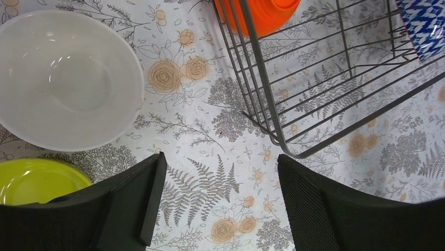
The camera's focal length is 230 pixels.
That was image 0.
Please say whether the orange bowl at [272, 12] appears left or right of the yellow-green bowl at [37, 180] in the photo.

Right

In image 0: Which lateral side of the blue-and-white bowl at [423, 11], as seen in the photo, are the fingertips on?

Left

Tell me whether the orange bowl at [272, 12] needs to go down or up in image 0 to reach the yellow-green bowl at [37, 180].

Down

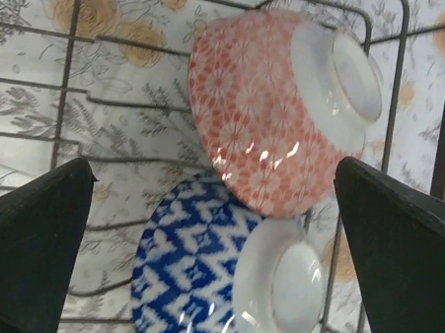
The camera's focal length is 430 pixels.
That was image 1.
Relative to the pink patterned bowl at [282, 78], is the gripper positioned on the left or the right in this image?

Left

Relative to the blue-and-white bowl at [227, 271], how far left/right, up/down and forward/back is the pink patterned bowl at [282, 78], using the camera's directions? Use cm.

Right 2.4 cm / up 8.7 cm / back 0.5 cm

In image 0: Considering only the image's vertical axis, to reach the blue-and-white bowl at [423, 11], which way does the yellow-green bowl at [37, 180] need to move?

Up

